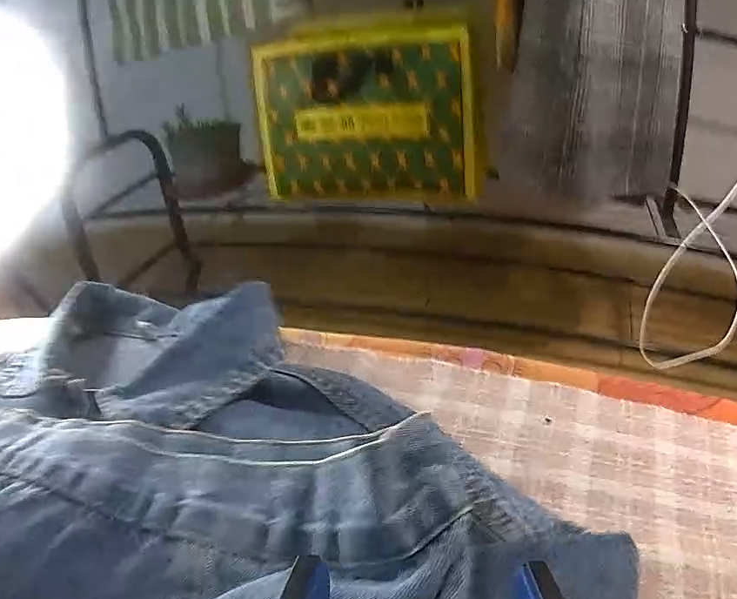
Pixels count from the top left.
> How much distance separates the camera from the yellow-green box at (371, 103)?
Somewhere near 75.0 cm.
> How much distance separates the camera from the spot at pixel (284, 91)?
Somewhere near 78.7 cm.
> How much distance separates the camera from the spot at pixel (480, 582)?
Somewhere near 15.2 cm.
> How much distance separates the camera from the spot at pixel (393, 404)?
Somewhere near 28.3 cm.
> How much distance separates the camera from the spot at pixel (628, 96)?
Somewhere near 50.7 cm.
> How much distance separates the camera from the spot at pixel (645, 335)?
Somewhere near 87.2 cm.
